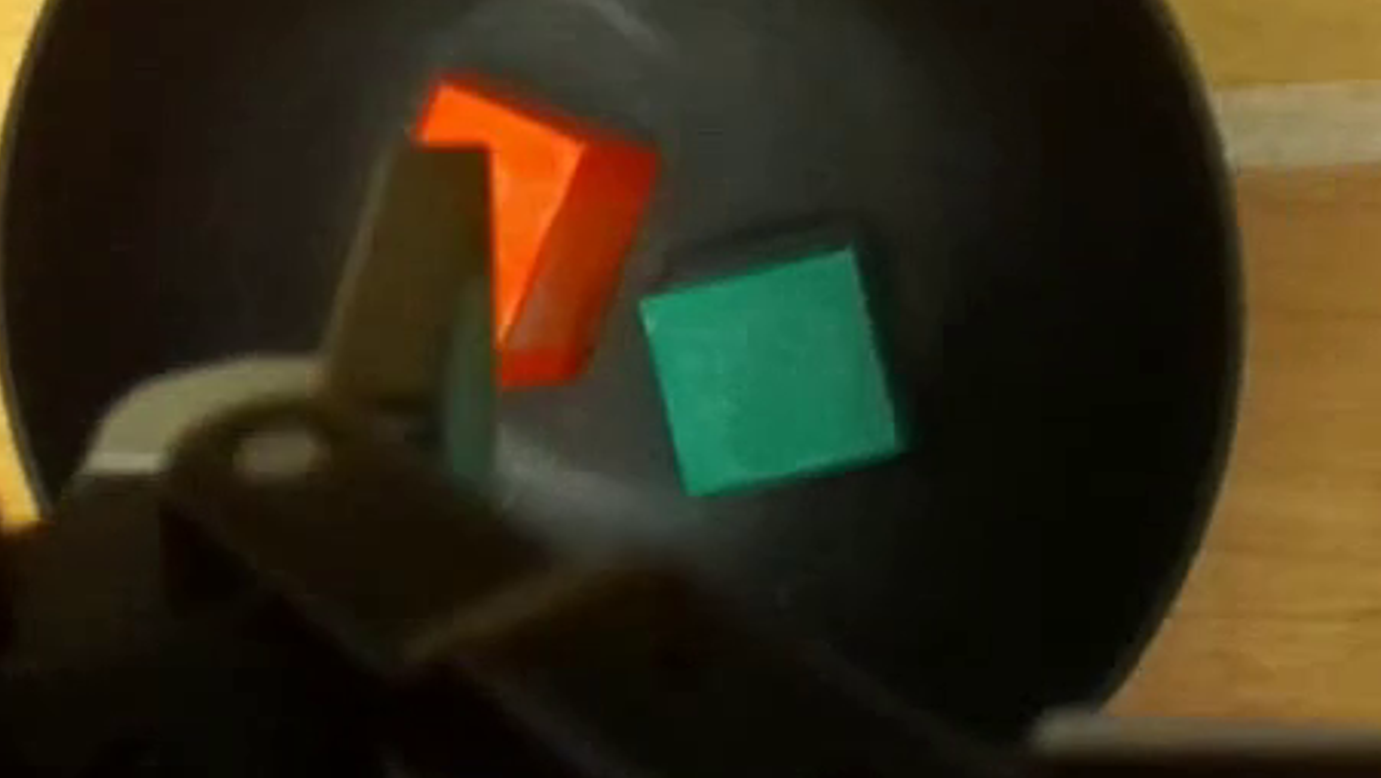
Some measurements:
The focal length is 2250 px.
[request] I'm about to grab the green block seen at 773,369. How wide is it? Use mm. Answer in JSON.
[reply] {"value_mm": 34}
[request] Length of the straight line joining the pale tape strip seen at 1351,127 and the red-orange block seen at 595,252? Use mm. Answer in JSON.
[reply] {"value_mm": 118}
[request] I want to know how far the pale tape strip is from the camera. Use mm. Answer in JSON.
[reply] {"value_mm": 345}
[request] How far from the camera would you say the red-orange block seen at 595,252 is? Use mm. Answer in JSON.
[reply] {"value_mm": 349}
